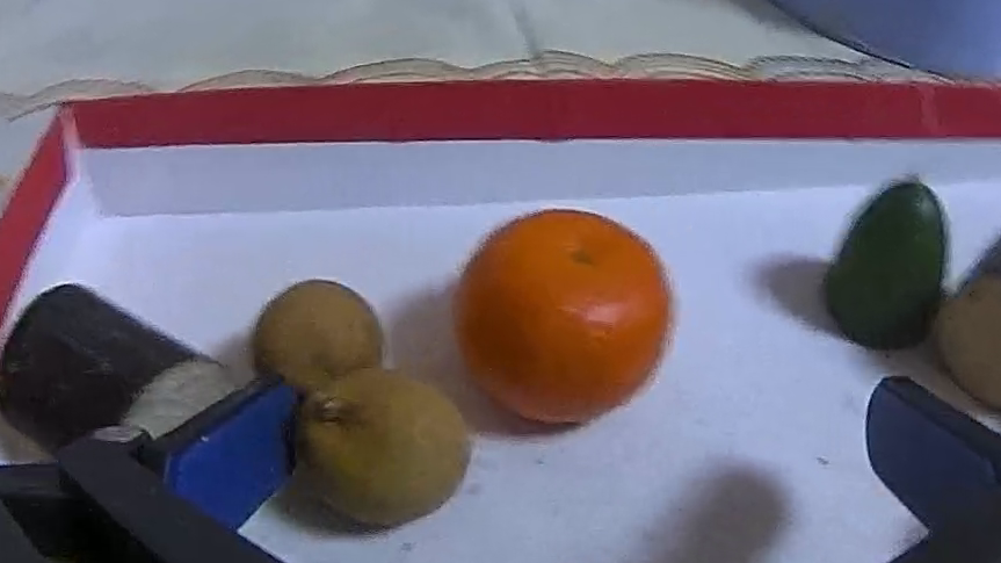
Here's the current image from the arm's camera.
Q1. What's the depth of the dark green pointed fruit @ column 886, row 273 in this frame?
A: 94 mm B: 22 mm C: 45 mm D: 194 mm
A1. D

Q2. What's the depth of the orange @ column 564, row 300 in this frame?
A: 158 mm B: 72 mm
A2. A

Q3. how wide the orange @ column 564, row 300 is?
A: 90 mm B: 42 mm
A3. B

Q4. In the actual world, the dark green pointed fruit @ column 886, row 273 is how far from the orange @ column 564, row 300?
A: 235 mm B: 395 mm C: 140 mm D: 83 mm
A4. D

